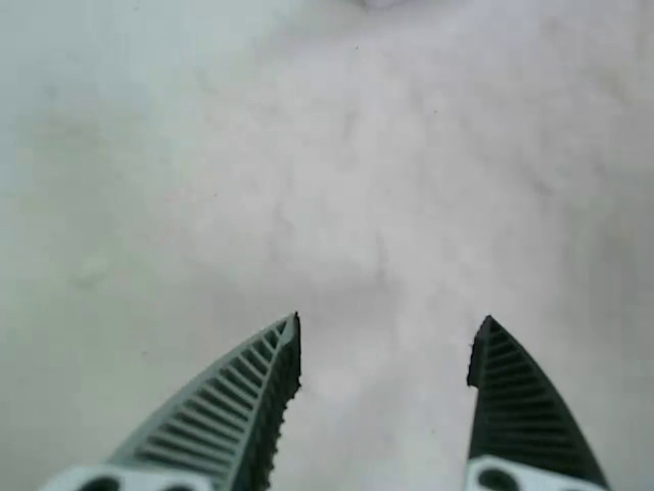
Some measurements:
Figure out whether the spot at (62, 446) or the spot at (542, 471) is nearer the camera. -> The spot at (542, 471).
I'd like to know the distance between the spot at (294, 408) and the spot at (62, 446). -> 8.7 centimetres.
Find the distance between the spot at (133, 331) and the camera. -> 16.7 centimetres.
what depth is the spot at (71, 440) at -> 16.8 centimetres.
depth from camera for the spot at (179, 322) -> 16.4 centimetres.
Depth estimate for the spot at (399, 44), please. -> 15.9 centimetres.
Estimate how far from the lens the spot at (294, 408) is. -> 15.7 centimetres.
